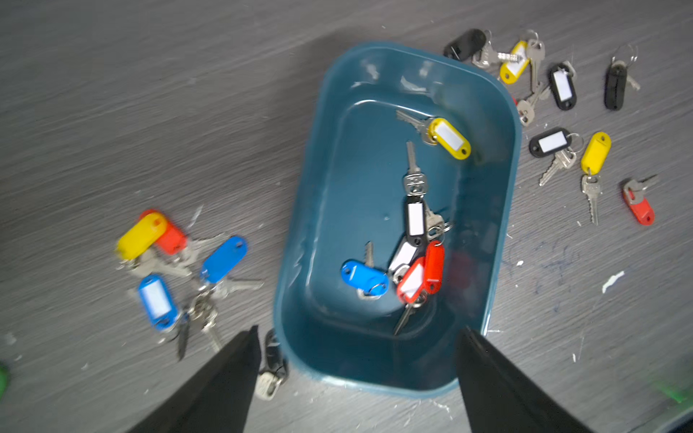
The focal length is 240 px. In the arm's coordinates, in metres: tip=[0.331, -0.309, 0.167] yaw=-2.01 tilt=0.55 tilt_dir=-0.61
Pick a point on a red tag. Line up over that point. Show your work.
Red tag: at (434, 250)
Going straight down, the gripper lands at: (337, 274)
Error right in the image ≈ 0.098 m
Error up in the image ≈ 0.022 m
Image right, in the arm's axes = (cos(yaw), sin(yaw)) = (cos(-2.01), sin(-2.01)) = (-0.425, -0.905)
Image up, in the arm's axes = (-sin(yaw), cos(yaw)) = (0.905, -0.425)
Move = error right · image right + error up · image up = 0.098 · (-0.425, -0.905) + 0.022 · (0.905, -0.425) = (-0.022, -0.098) m
New position = tip + move = (0.331, -0.309) + (-0.022, -0.098) = (0.309, -0.407) m
Length of the move = √((-0.022)² + (-0.098)²) = 0.100 m
Lined up before moving (within 0.02 m)? 0.100 ≥ 0.02, so no
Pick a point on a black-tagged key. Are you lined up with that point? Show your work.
Black-tagged key: at (554, 140)
Going straight down, the gripper lands at: (337, 274)
Error right in the image ≈ 0.237 m
Error up in the image ≈ 0.131 m
Image right, in the arm's axes = (cos(yaw), sin(yaw)) = (cos(-2.01), sin(-2.01)) = (-0.425, -0.905)
Image up, in the arm's axes = (-sin(yaw), cos(yaw)) = (0.905, -0.425)
Move = error right · image right + error up · image up = 0.237 · (-0.425, -0.905) + 0.131 · (0.905, -0.425) = (0.018, -0.270) m
New position = tip + move = (0.331, -0.309) + (0.018, -0.270) = (0.349, -0.579) m
Length of the move = √(0.018² + (-0.270)²) = 0.271 m
Lined up (within 0.02 m)? 0.271 ≥ 0.02, so no
